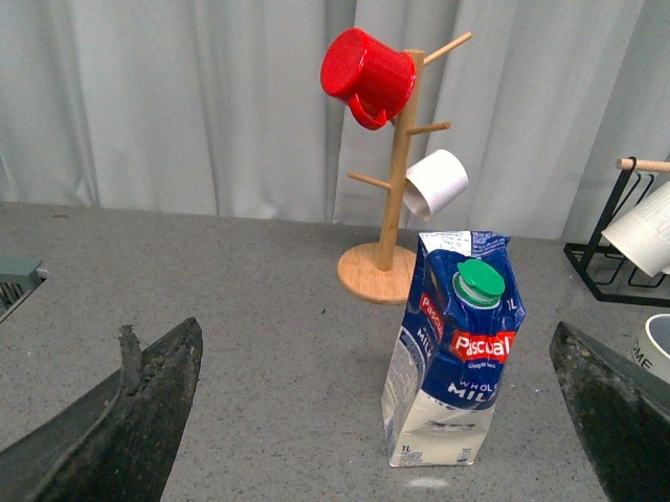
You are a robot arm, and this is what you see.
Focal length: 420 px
Using screen coordinates where y increases downward, is the dy needed to move a cursor from the cup to the red mug negative or positive?
=> Negative
Suppose someone pokes the cup so it slides right in the picture; does it go away from the centre or toward the centre of the frame?
=> Away from the centre
Which direction of camera yaw, right or left, would take the cup farther from the middle of the image?
=> Left
